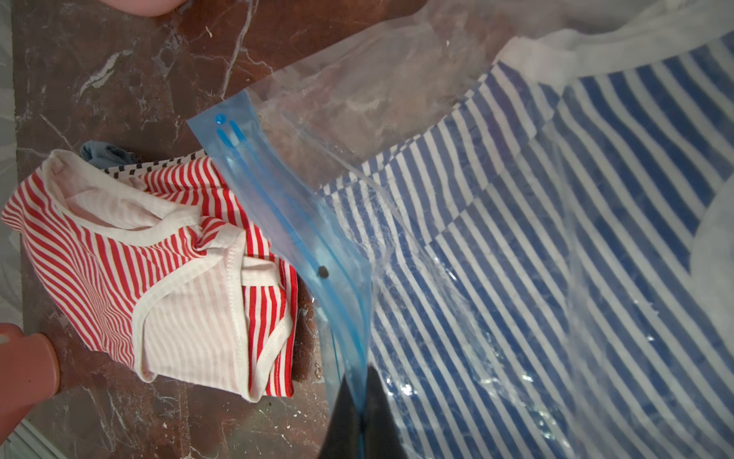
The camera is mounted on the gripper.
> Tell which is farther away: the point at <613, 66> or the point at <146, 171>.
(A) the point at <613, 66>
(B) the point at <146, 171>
B
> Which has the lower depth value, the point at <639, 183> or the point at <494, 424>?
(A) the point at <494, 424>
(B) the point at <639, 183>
B
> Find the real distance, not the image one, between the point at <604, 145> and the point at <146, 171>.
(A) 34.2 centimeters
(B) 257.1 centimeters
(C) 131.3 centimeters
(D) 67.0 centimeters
A
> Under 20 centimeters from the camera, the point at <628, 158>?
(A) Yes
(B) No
A
